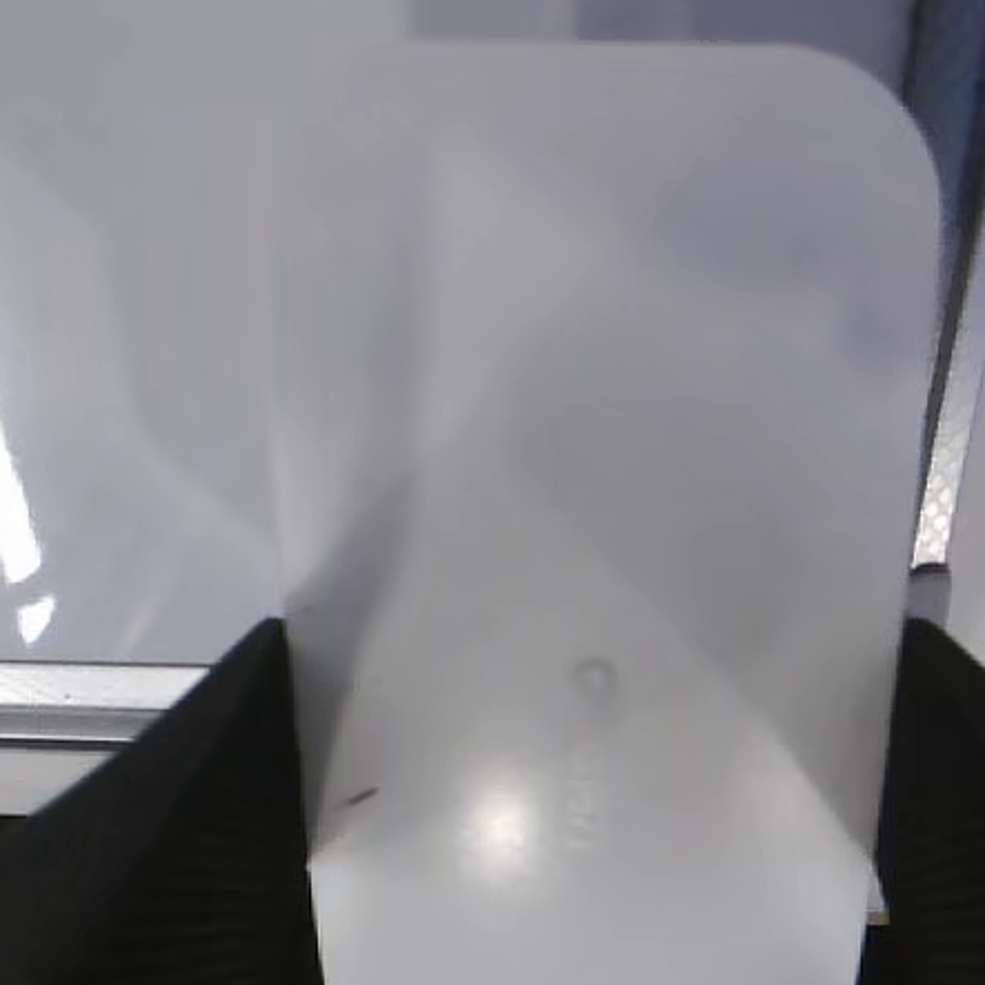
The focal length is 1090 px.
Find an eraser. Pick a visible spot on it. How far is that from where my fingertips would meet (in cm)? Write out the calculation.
Where the fingertips would meet: at (590, 683), depth ≈ 12.1 cm
Eraser: at (617, 454), depth ≈ 9.9 cm
Ahead = object depth - fingertip depth = 9.9 - 12.1 = -2.2 cm
Right of the fingertips ≈ 0.3 cm
Down from the fingertips ≈ -2.5 cm
Total distance = sqrt(ahead^2 + right^2 + down^2) = sqrt((-2.2)^2 + 0.3^2 + (-2.5)^2) = 3.3 cm
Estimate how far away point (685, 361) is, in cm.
9.6
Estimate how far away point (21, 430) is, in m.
0.19
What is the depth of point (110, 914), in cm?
6.8
